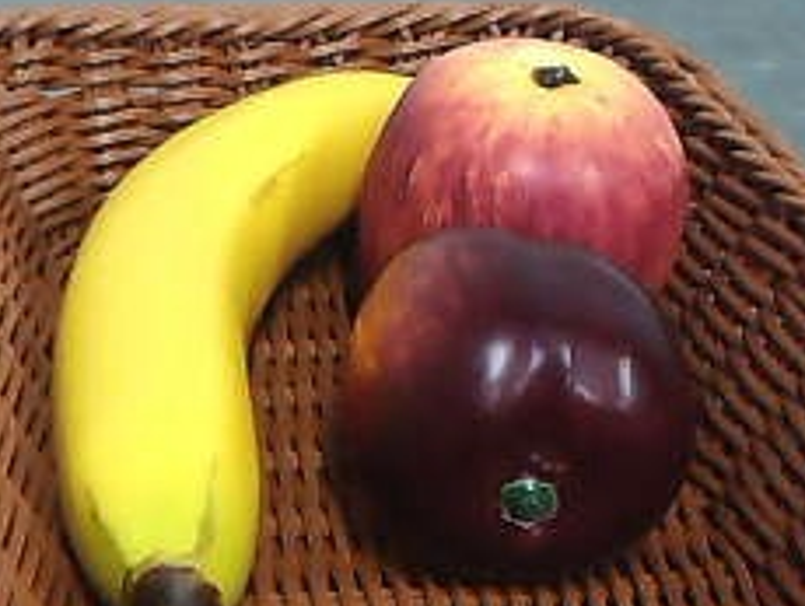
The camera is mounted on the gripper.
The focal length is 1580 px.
Work out which of the banana @ <190, 243> and the dark purple round fruit @ <509, 443> is closer to the camera. dark purple round fruit
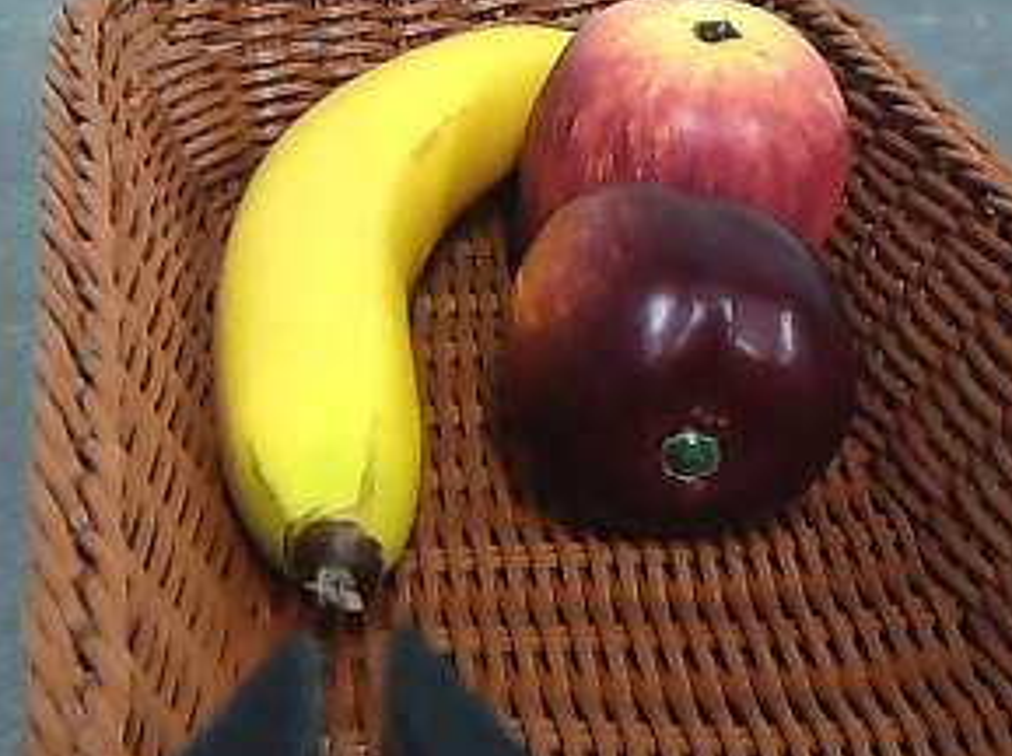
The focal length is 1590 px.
Work out which of the dark purple round fruit @ <681, 348> and the banana @ <351, 197> is closer to the camera. dark purple round fruit
